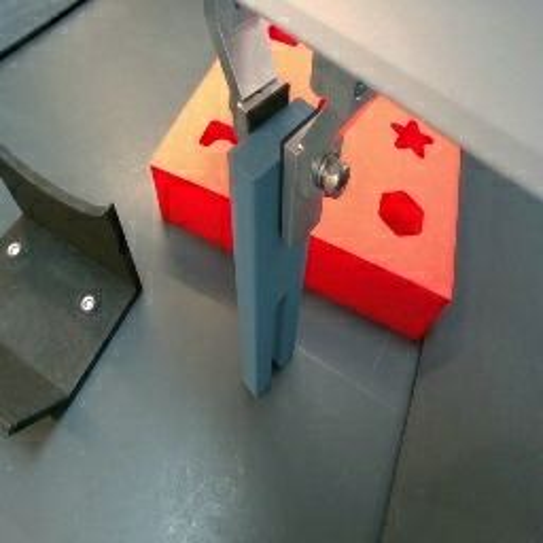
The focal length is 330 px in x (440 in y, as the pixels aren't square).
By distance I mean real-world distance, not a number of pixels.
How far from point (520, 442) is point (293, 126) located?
17.2 cm

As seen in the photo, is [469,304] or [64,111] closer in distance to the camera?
[469,304]

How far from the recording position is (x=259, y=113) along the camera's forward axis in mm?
135

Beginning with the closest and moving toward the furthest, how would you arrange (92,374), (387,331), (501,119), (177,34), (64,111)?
1. (501,119)
2. (92,374)
3. (387,331)
4. (64,111)
5. (177,34)

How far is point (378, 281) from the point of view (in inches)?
9.25

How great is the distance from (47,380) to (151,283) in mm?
86

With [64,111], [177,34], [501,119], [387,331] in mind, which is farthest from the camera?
[177,34]

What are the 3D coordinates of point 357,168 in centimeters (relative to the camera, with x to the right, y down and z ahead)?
(7.4, -6.2, 26.4)

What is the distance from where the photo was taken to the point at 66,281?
0.25 meters

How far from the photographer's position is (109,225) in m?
0.21

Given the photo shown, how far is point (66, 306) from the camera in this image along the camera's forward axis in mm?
245

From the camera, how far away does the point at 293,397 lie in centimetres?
23.5

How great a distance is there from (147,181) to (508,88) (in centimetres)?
30.0

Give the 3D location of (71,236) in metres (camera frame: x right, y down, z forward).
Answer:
(-0.150, -0.020, 0.254)

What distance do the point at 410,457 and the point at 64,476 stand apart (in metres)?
0.22

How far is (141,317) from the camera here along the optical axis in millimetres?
253

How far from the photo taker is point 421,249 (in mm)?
233

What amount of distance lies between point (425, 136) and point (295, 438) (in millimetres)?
220

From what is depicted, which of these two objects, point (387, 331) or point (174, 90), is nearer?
point (387, 331)

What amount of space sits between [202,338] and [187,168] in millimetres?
97

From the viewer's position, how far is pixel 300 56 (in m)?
0.33

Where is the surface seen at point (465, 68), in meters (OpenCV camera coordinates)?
(0.037, -0.028, 0.060)

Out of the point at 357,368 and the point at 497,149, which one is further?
the point at 357,368
